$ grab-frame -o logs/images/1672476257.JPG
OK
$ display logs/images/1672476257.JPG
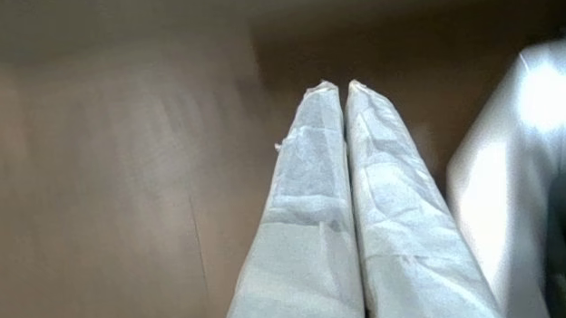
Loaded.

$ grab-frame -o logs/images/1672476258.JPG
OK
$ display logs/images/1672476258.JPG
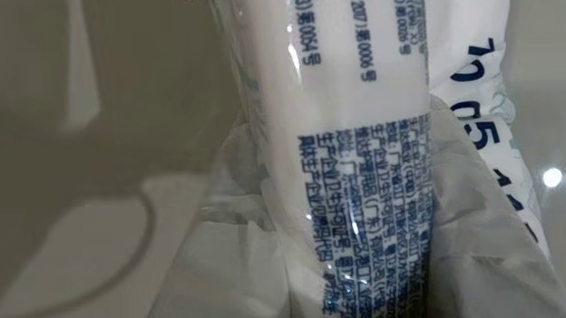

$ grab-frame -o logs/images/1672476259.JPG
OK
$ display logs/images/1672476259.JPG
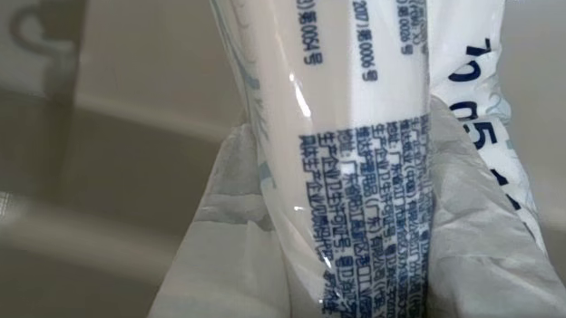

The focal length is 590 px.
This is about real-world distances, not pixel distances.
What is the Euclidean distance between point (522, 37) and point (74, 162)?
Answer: 263 mm.
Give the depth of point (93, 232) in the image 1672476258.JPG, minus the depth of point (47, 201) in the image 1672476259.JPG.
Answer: 144 mm.
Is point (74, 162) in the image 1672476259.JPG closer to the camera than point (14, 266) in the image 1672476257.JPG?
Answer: Yep.
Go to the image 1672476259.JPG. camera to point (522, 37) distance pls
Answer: 345 mm.
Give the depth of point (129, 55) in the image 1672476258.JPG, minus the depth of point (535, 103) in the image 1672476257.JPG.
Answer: -198 mm.
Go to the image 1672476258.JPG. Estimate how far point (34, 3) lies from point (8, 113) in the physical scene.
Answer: 72 mm.
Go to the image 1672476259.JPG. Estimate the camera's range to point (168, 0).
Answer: 358 mm.
